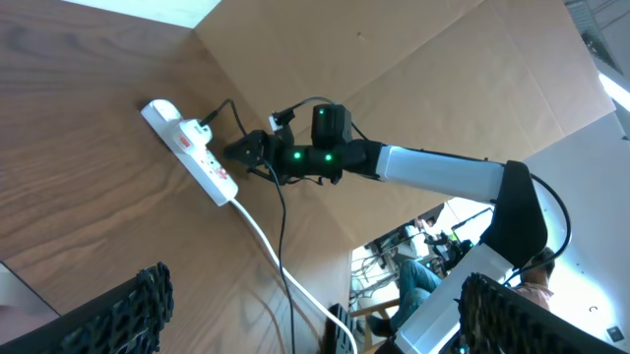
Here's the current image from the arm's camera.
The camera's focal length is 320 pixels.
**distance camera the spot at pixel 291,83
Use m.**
0.909 m

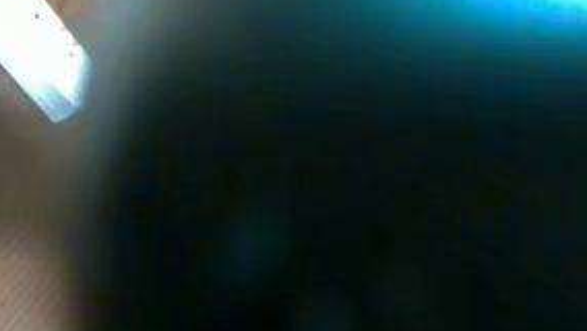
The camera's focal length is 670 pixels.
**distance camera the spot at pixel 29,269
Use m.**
0.448 m

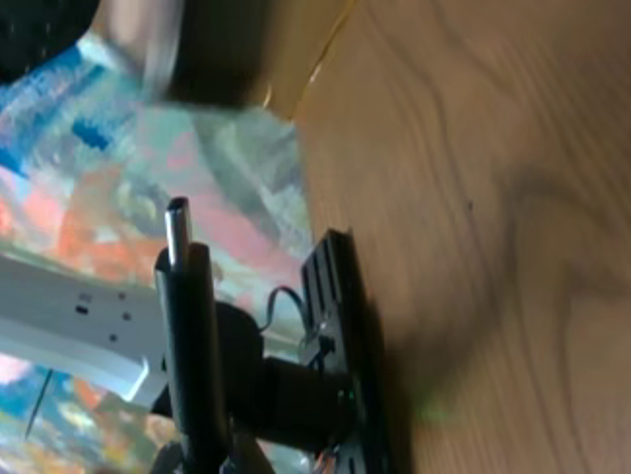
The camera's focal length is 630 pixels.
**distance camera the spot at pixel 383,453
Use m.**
0.444 m

